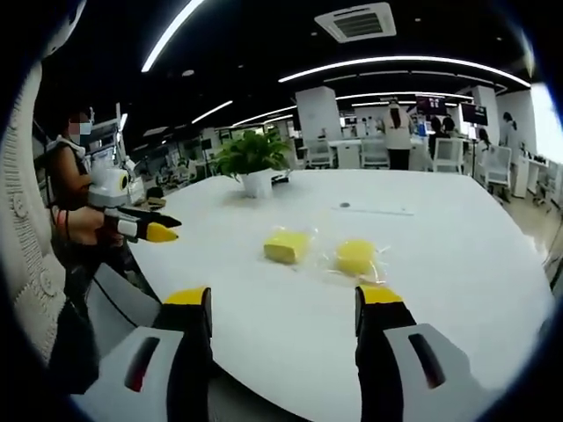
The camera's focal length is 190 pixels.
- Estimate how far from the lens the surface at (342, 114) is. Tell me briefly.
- 5.42 m from the camera.
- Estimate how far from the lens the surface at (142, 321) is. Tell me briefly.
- 0.21 m from the camera.
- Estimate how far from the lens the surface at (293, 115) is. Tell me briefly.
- 5.41 m from the camera.
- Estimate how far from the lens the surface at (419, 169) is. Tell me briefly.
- 2.36 m from the camera.
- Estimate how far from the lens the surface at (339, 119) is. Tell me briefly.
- 4.96 m from the camera.
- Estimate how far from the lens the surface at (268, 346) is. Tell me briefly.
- 0.22 m from the camera.
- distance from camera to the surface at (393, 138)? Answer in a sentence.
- That's 2.24 m.
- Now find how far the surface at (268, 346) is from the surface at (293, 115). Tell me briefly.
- 6.08 m
